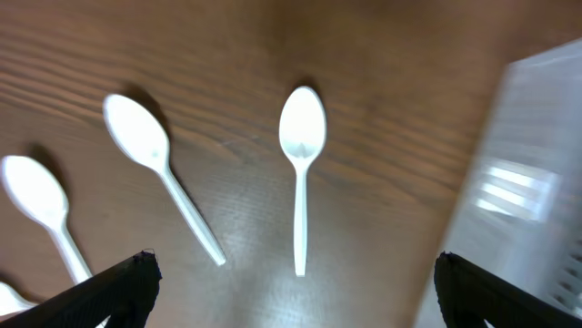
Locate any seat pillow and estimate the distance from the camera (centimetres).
not in the image
Give me the range from the camera to the spot at pixel (87,267). Report lengths in centimetres. No need to be exact.
27
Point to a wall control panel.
no wall control panel in view
